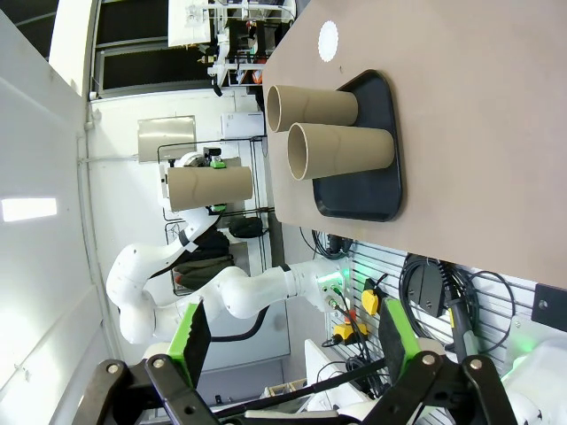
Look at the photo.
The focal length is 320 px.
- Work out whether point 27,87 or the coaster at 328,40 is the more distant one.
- Point 27,87
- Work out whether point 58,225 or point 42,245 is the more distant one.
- Point 58,225
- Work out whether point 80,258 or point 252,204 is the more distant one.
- Point 252,204
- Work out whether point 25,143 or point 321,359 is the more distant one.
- Point 25,143
